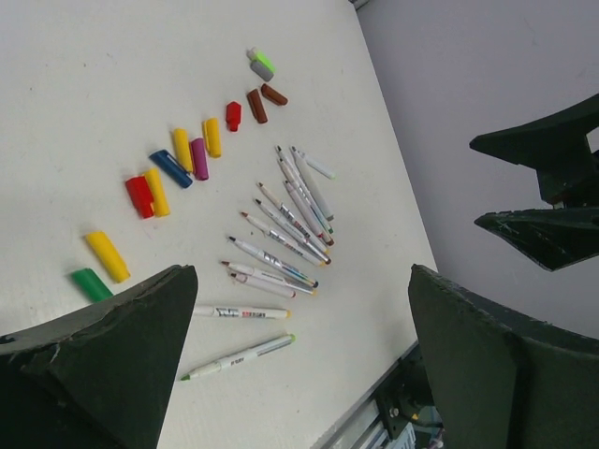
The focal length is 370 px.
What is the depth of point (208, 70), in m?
0.406
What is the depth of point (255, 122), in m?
0.447
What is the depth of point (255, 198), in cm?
41.0
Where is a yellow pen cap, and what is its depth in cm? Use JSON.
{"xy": [98, 242], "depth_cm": 26.2}
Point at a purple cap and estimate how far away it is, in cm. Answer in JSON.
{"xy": [198, 153], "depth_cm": 35.4}
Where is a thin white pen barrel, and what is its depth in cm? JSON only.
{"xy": [285, 292], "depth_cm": 40.0}
